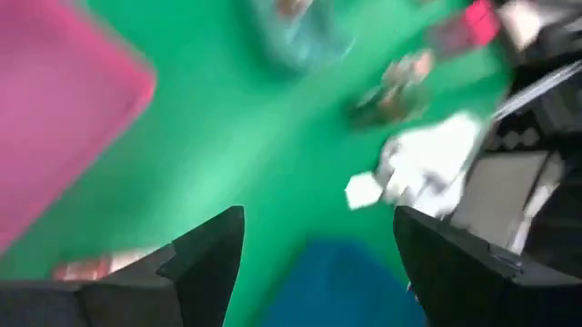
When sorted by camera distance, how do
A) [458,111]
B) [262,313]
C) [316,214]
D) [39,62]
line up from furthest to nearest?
[458,111]
[316,214]
[262,313]
[39,62]

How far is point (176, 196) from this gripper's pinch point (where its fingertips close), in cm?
25.2

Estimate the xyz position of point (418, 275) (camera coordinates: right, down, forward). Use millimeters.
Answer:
(38, 33, 89)

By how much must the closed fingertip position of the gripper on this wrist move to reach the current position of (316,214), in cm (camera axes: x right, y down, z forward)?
(2.2, 4.7, 29.4)

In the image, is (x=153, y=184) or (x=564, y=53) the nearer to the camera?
(x=153, y=184)

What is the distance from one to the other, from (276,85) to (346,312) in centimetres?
29.2

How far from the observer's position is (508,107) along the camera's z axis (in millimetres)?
629

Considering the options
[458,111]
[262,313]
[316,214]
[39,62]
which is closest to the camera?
[39,62]

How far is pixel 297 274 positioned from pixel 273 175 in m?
0.125

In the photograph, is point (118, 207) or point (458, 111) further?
point (458, 111)

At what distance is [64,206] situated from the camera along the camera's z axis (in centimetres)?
27.3

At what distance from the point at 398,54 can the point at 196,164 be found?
0.378 meters

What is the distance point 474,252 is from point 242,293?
0.328m

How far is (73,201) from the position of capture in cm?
27.6

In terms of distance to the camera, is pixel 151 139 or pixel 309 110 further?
pixel 309 110

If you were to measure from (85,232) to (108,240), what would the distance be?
0.022 m

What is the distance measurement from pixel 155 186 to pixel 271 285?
0.184m

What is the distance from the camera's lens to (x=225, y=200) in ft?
1.135

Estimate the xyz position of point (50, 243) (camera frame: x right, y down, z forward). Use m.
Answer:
(-0.223, 0.071, 0.267)

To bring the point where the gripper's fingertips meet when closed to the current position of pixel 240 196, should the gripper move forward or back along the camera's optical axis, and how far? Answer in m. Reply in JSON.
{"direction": "forward", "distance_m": 0.244}

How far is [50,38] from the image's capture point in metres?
0.270

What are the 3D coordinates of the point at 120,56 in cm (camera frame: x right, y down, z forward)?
(-15.8, -10.0, 26.7)

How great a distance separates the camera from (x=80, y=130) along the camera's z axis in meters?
0.278

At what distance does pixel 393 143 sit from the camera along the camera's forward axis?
0.461m

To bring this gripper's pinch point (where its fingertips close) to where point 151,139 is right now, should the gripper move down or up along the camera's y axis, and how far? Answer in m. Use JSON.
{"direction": "up", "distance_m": 0.048}

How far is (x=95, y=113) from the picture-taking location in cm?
28.4

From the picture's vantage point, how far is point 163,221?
31.3cm
